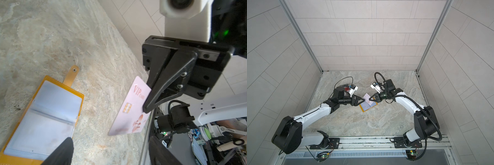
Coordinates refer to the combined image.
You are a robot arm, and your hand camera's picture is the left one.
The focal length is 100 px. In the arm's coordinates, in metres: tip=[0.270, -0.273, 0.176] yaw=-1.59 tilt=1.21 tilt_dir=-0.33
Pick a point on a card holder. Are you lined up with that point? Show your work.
Card holder: pixel (42, 117)
Spot straight below the gripper: (53, 155)
Error right in the image: about -0.041 m
Error up in the image: about 0.057 m
Image right, in the arm's axes = (cos(yaw), sin(yaw)) = (cos(-1.59), sin(-1.59)) = (-0.019, -1.000)
Image up, in the arm's axes = (-sin(yaw), cos(yaw)) = (1.000, -0.019)
Move = error right * image right + error up * image up = -0.041 * (-0.019, -1.000) + 0.057 * (1.000, -0.019) = (0.058, 0.040) m
Goal = tip + move = (0.270, -0.273) + (0.058, 0.040) = (0.328, -0.233) m
Distance to move = sqrt(0.058^2 + 0.040^2) = 0.070 m
Lined up (within 0.02 m)? 0.070 >= 0.02, so no
